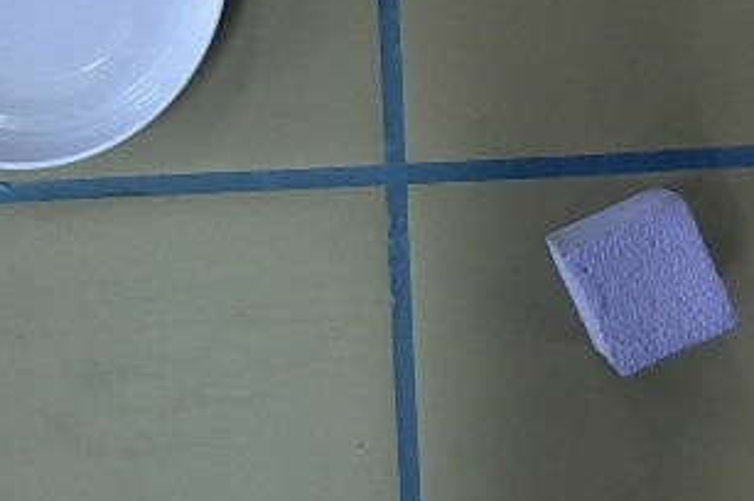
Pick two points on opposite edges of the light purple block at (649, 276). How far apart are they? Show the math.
Real size ≈ 5.9 cm
Edges: (577, 310), (707, 251)
Apparent size = √((707 − 577)² + (310 − 251)²) = 143 px
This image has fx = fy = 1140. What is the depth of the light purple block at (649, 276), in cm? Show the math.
Distance from the camera = focal length × real size / apparent size = 1140 × 5.9 / 143 = 47.0 cm
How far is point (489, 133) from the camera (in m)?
0.54
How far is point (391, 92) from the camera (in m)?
0.54
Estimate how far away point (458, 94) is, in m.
0.54
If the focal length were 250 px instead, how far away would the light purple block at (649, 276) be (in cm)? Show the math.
Distance from the camera = focal length × real size / apparent size = 250 × 5.9 / 143 = 10.3 cm
